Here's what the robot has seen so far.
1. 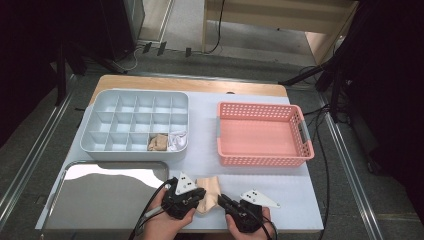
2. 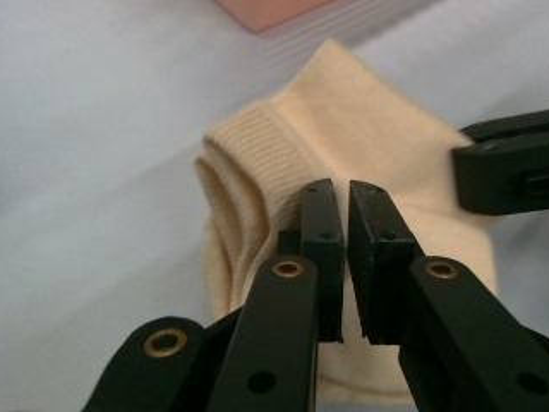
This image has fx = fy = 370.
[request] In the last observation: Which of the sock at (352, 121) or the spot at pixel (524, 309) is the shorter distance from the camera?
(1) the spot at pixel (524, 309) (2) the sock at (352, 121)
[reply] 2
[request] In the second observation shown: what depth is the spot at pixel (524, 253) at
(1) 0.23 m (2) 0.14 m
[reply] 2
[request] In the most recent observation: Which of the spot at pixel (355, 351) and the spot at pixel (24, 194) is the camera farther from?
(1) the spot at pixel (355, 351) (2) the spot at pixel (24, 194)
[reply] 2
